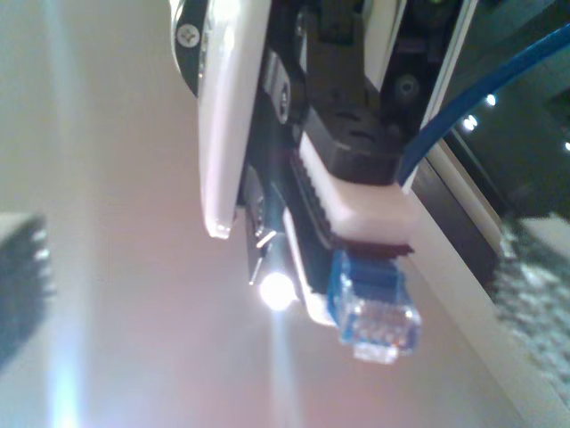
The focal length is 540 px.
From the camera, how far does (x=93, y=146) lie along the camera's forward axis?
0.600 metres

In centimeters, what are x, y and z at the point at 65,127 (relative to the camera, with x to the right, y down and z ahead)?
(-24.0, -9.9, 60.4)

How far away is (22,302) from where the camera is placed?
0.108 m

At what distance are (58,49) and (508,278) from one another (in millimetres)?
626

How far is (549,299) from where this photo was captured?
3.85 inches

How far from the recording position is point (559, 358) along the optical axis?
9.3 cm

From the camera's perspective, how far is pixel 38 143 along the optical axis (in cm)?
59.4

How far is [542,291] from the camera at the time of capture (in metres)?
0.100

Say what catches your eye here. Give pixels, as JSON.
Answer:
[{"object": "bright glare", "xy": [275, 289]}]

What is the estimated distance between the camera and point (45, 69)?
617 mm

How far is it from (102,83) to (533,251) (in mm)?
593

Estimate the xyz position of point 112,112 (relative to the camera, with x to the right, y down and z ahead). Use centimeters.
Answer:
(-19.1, -11.8, 61.3)

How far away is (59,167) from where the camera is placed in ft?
1.932
